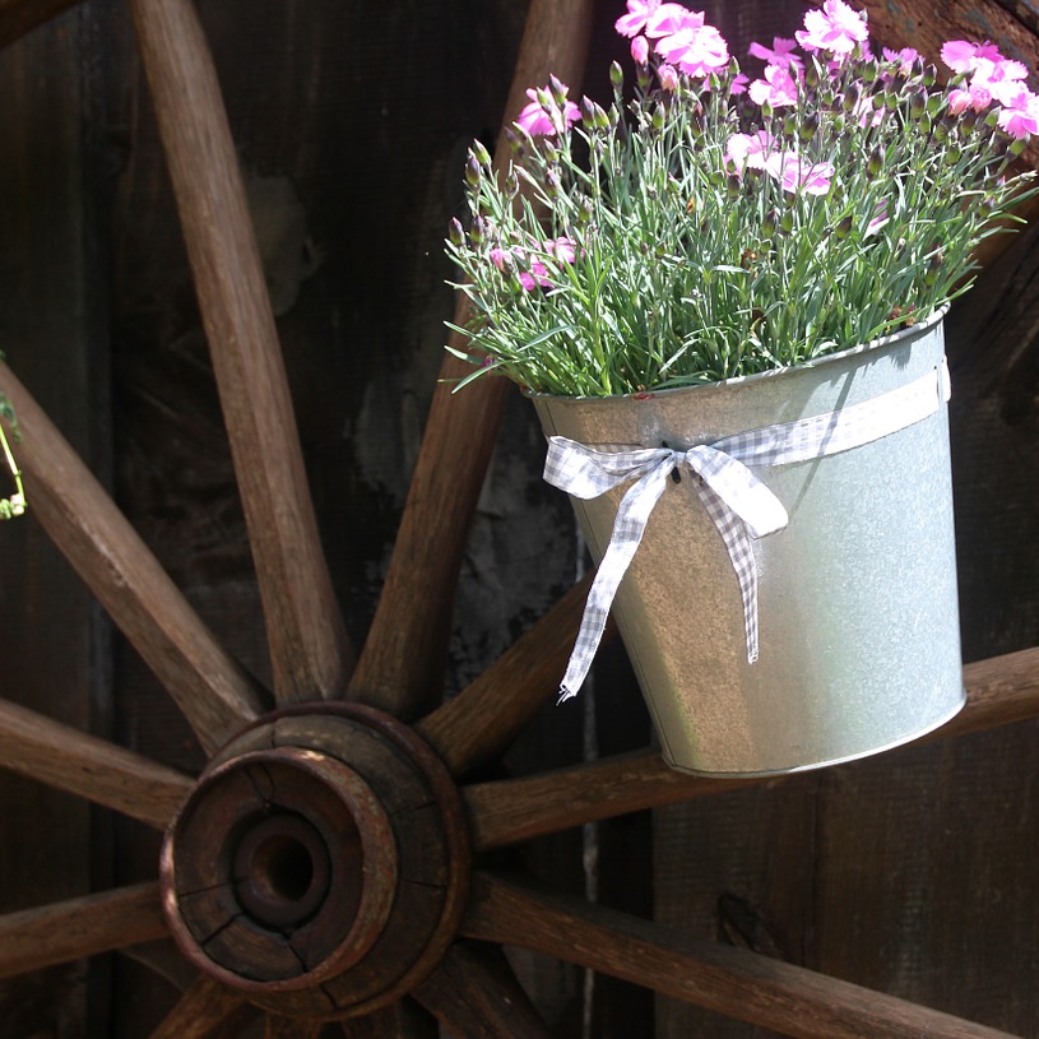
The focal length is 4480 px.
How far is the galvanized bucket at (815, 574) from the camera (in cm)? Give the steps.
Edge pixels: (740, 378), (818, 770)
Physical size ≈ 15.8 cm
Size in pixels = √((818 − 740)² + (770 − 378)²) = 400 px
Distance = focal length × physical size ÷ size in pixels = 4480 × 15.8 ÷ 400 = 177.0 cm
